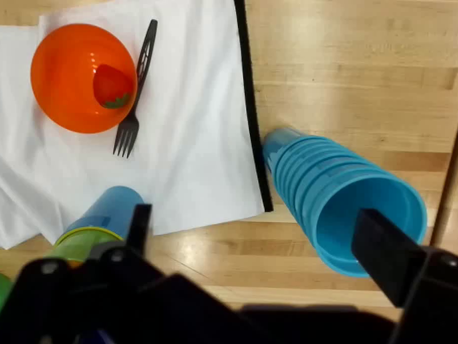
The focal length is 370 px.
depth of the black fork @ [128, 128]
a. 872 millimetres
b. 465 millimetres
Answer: b
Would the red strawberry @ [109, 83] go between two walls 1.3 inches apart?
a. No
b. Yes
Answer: a
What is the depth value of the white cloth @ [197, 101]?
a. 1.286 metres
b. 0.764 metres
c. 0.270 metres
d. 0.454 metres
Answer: d
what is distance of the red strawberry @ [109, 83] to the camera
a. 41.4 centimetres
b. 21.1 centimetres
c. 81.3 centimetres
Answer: a
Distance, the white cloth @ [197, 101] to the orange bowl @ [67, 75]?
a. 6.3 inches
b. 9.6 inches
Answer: a
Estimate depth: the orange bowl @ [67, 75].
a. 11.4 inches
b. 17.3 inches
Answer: b
